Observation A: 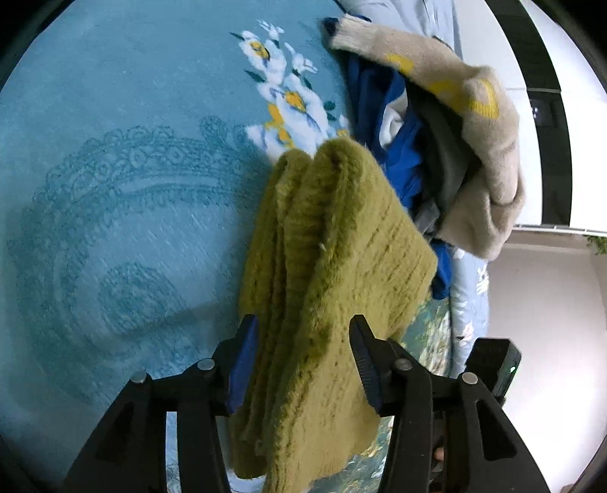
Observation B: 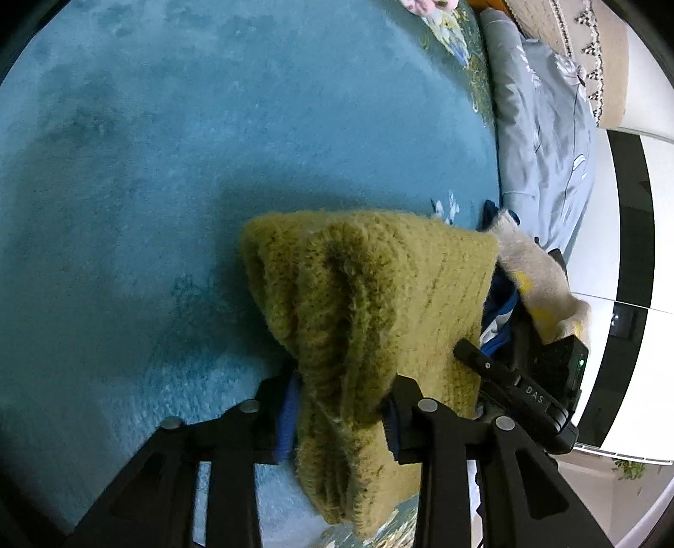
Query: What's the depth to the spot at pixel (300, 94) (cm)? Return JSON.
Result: {"answer_cm": 11.6}
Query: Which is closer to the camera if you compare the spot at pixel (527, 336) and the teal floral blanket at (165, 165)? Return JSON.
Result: {"answer": "teal floral blanket at (165, 165)"}
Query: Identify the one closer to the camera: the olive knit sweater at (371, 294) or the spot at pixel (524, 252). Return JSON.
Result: {"answer": "olive knit sweater at (371, 294)"}
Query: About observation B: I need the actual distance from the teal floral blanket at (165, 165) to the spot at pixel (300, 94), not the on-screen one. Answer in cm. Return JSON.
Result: {"answer_cm": 8.0}
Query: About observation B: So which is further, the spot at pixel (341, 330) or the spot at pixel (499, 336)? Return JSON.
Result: {"answer": "spot at pixel (499, 336)"}
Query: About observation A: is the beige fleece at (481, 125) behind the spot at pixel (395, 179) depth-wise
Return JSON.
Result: {"answer": false}
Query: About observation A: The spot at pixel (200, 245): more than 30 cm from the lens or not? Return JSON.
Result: {"answer": false}
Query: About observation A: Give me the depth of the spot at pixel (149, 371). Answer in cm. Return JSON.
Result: {"answer_cm": 10.6}
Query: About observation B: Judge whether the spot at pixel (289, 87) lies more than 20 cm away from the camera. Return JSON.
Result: {"answer": false}
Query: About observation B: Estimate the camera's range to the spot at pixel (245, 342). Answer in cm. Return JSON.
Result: {"answer_cm": 11.1}
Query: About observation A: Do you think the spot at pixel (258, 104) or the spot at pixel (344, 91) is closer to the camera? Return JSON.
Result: {"answer": "spot at pixel (258, 104)"}
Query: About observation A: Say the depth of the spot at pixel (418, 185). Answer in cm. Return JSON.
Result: {"answer_cm": 29.5}
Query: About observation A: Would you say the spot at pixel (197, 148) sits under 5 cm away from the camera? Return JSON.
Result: {"answer": false}
